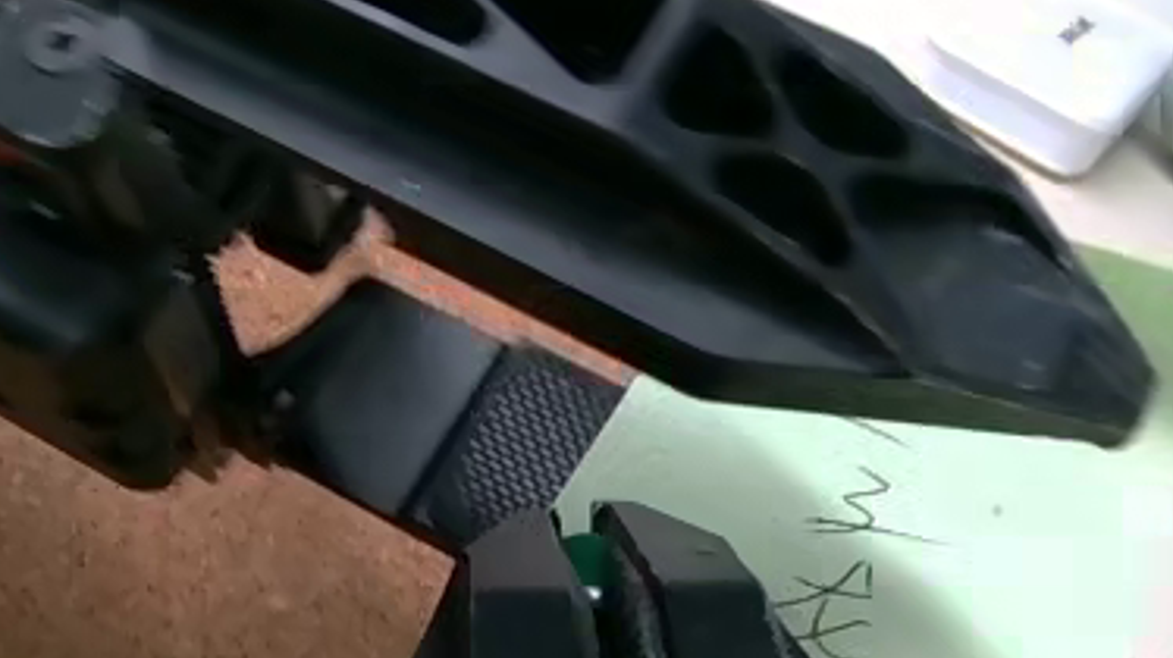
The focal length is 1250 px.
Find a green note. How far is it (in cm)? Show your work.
Position in the image: (961, 574)
Opposite edges: (588, 460), (1140, 628)
Span in the image = √((1140 − 588)² + (628 − 460)²) = 577 px
Physical span ≈ 5.6 cm
Depth = focal length × physical span / span in the image = 1250 × 5.6 / 577 = 12.1 cm
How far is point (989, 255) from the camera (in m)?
0.086
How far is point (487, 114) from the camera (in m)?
0.086
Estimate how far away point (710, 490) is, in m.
0.127
